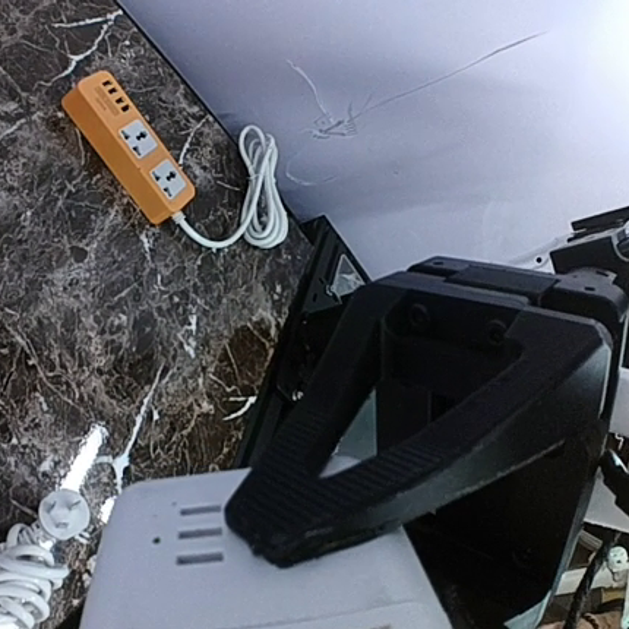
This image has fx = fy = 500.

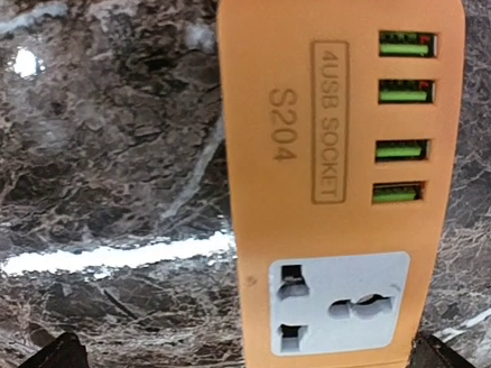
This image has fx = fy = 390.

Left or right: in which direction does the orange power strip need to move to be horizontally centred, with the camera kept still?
Left.
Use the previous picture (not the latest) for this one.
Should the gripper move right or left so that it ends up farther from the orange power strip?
Right.
